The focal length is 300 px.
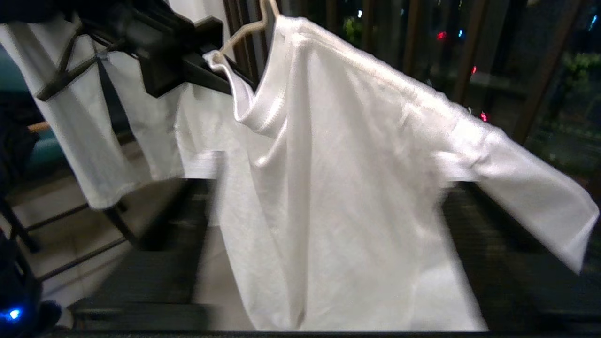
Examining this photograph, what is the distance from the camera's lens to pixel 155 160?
3.218 ft

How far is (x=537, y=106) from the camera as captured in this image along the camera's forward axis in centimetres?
54.2

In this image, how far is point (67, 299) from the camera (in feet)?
3.853

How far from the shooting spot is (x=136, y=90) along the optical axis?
0.843m

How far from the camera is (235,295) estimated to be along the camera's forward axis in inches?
42.24

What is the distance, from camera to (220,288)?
1.100m

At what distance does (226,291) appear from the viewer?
108.6cm

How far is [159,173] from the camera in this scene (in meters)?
1.013

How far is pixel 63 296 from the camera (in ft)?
3.907
